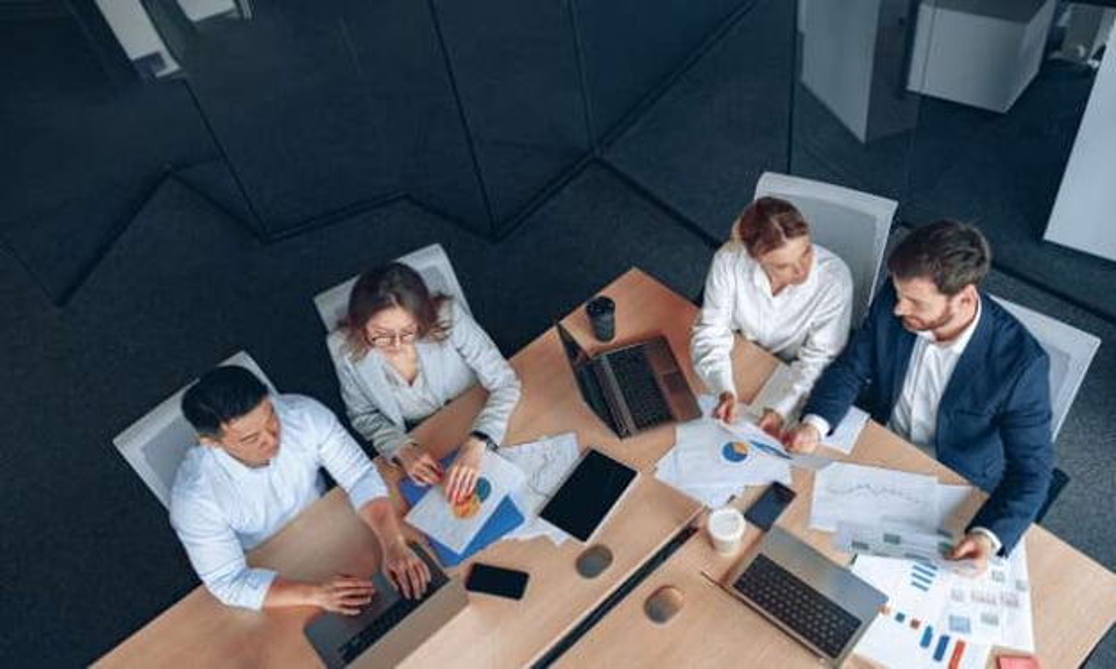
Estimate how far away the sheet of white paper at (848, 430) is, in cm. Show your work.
Edges: (858, 408), (835, 451)
Real size ≈ 12.8 cm
Size in pixels = sqrt((858 - 835)^2 + (451 - 408)^2) = 49 px
Focal length ≈ 830 px
Depth = focal length * real size / size in pixels = 830 * 12.8 / 49 = 216.8 cm
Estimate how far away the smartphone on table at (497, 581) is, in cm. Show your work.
Edges: (466, 575), (527, 587)
Real size ≈ 15.2 cm
Size in pixels = sqrt((527 - 466)^2 + (587 - 575)^2) = 62 px
Depth = focal length * real size / size in pixels = 830 * 15.2 / 62 = 203.5 cm
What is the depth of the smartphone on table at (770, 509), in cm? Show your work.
Edges: (787, 485), (753, 526)
Real size ≈ 13.1 cm
Size in pixels = sqrt((787 - 753)^2 + (526 - 485)^2) = 53 px
Depth = focal length * real size / size in pixels = 830 * 13.1 / 53 = 205.2 cm
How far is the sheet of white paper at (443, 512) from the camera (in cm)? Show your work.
Edges: (504, 458), (430, 538)
Real size ≈ 28.9 cm
Size in pixels = sqrt((504 - 430)^2 + (538 - 458)^2) = 109 px
Depth = focal length * real size / size in pixels = 830 * 28.9 / 109 = 220.1 cm
